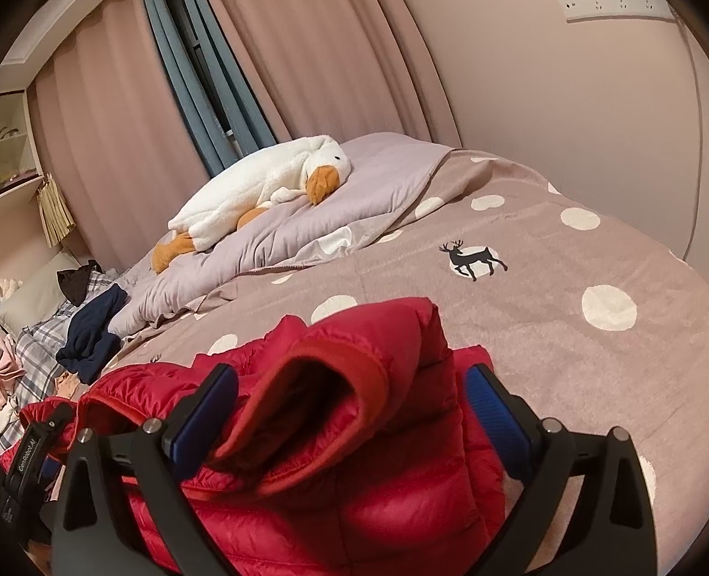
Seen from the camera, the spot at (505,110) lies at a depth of 835 millimeters.
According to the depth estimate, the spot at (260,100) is 1031 millimeters from the camera.
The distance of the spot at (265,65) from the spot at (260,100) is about 189 millimeters.
